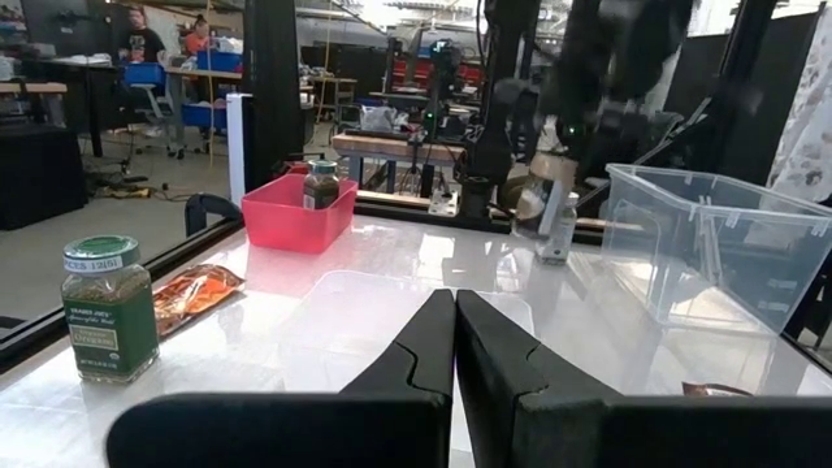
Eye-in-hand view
What is wider in real life, the green lid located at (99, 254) or the green-lidded jar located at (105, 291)?
green-lidded jar
If the pink bin located at (284, 226) were pushed to the green lid, would it move closer to the viewer or farther from the viewer?
closer
Considering only horizontal position, should the green lid be moved right or left to be centred in the frame?
right
With the camera as the reference point, is the pink bin located at (284, 226) farther or closer than the green-lidded jar?
farther
With the green-lidded jar as reference, answer right or left: where is the pink bin located at (284, 226) in the image?
right
